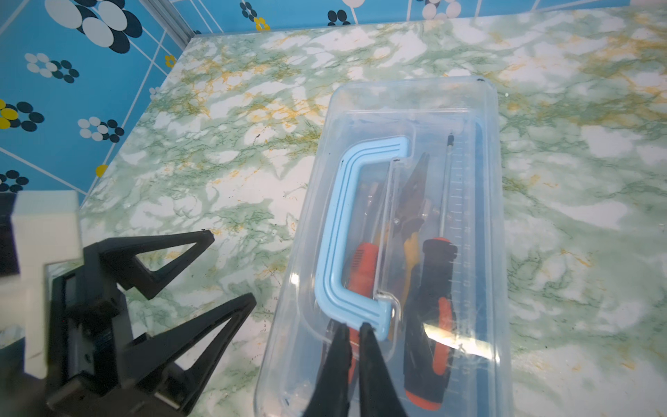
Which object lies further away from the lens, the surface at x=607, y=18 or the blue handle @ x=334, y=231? the surface at x=607, y=18
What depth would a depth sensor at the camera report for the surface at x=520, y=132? 29.3cm
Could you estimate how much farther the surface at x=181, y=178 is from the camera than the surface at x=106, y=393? 26.6cm
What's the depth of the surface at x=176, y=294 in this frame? 32.0cm
